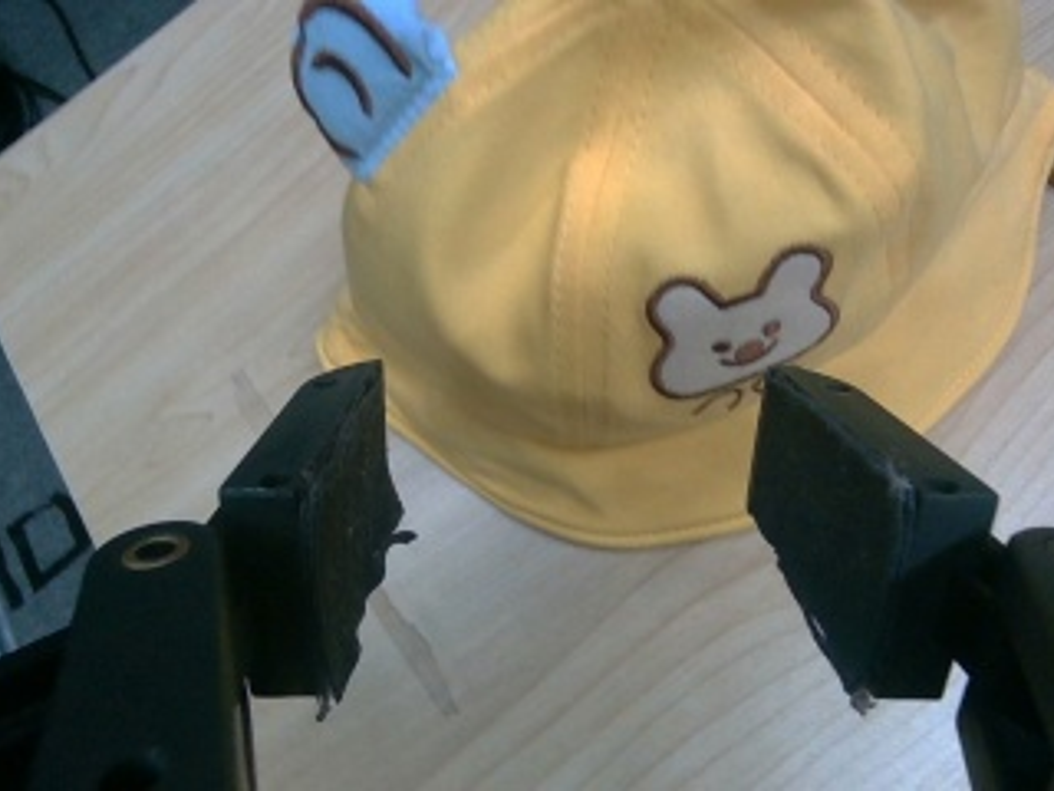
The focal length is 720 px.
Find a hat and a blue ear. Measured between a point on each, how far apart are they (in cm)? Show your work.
Hat: pixel (690, 192), depth ≈ 15.2 cm
Blue ear: pixel (373, 57), depth ≈ 14.9 cm
Offset across the image ≈ 7.2 cm
Depth offset = 15.2 − 14.9 = 0.3 cm
Distance = √(offset across the image² + depth offset²) = √(7.2² + 0.3²) = 7.2 cm
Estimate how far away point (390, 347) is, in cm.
21.3
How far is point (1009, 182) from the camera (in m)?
0.213
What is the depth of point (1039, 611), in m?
0.061
